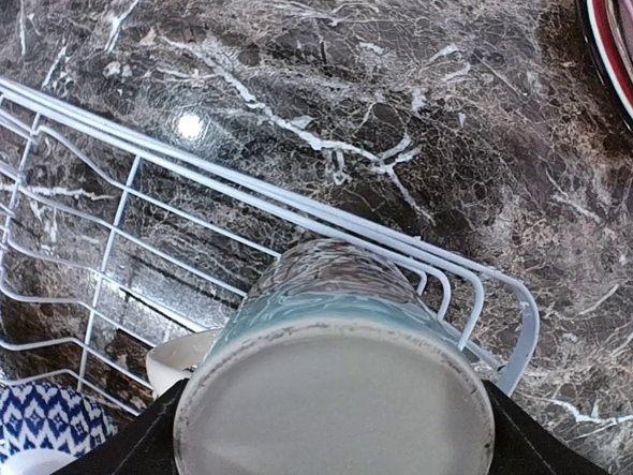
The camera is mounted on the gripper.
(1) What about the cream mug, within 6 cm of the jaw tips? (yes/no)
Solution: Yes.
